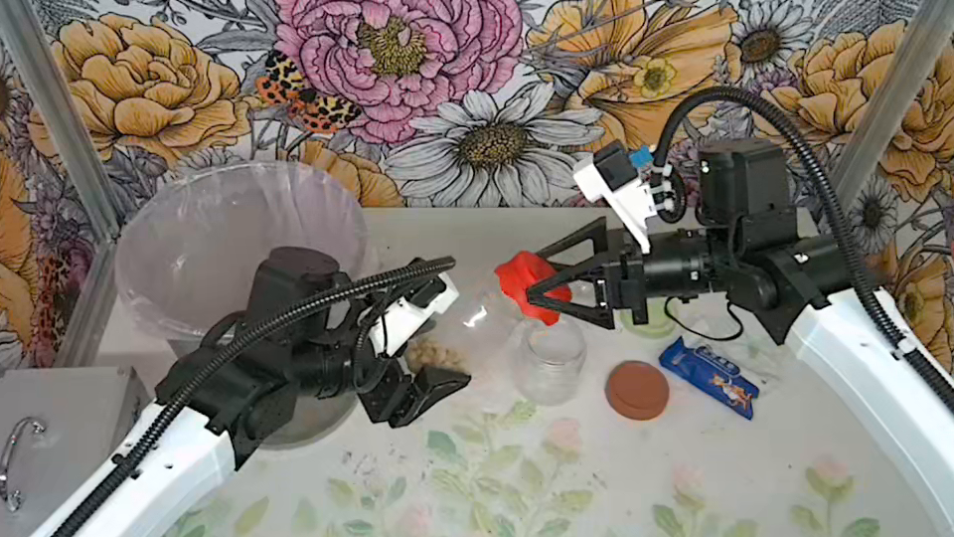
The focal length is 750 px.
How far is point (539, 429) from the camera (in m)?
0.99
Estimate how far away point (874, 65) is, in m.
1.07
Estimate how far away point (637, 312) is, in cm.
63.6
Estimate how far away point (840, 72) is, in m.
1.08
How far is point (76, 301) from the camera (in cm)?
117.9
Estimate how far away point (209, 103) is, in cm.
111.1
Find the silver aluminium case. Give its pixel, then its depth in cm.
(25, 430), 77.7 cm
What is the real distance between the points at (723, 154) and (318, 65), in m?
0.64
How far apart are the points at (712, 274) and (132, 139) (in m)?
0.90
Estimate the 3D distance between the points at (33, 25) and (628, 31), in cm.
79.3
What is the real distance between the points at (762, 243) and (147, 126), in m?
0.91
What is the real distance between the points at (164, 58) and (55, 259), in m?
0.34
